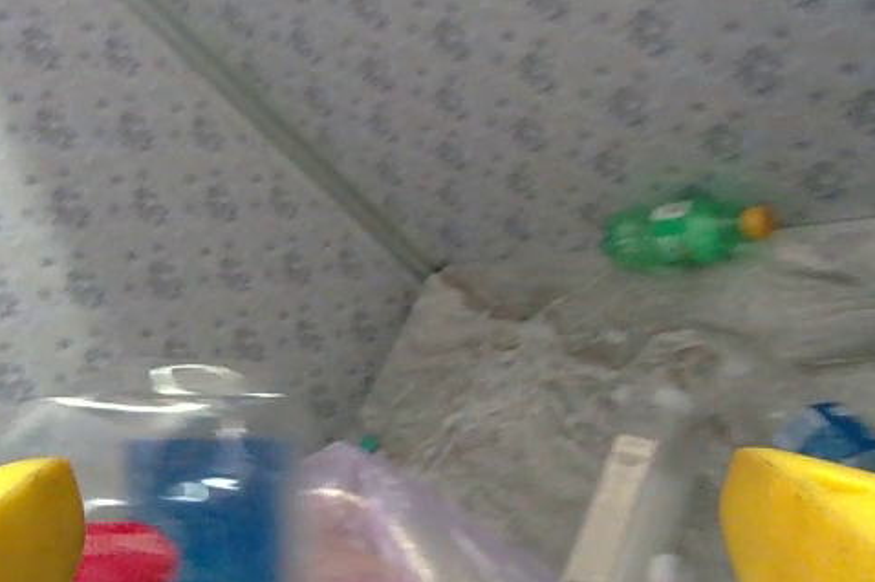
Q1. how wide the green bottle located at (694,231) is? Measure in mm. Digits only.
A1. 63

Q2. Estimate the camera's range to the green bottle located at (694,231). Measure in mm. Digits only.
A2. 647

Q3. how long the green bottle located at (694,231) is? Measure in mm. Digits only.
A3. 159

